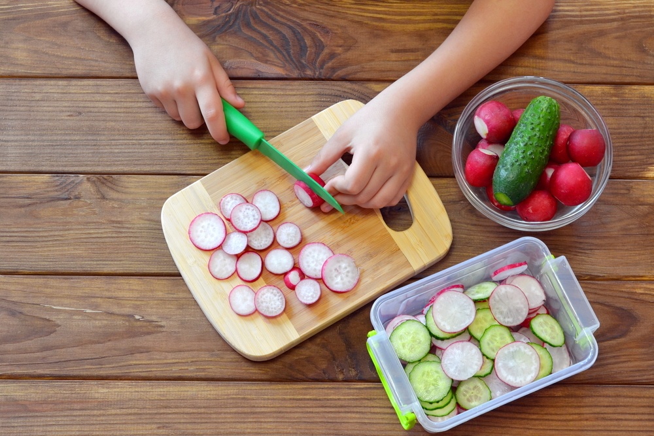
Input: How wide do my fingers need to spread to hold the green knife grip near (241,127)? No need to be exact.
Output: 2 cm.
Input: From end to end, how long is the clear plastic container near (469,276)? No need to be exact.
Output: 19 cm.
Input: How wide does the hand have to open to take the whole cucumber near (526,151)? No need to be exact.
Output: 4 cm.
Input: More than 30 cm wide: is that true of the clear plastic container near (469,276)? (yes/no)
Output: No.
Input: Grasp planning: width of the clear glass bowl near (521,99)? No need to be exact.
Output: 14 cm.
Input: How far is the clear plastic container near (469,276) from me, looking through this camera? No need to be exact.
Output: 70 cm.
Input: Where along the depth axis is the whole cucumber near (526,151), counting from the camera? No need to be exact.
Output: 65 cm.
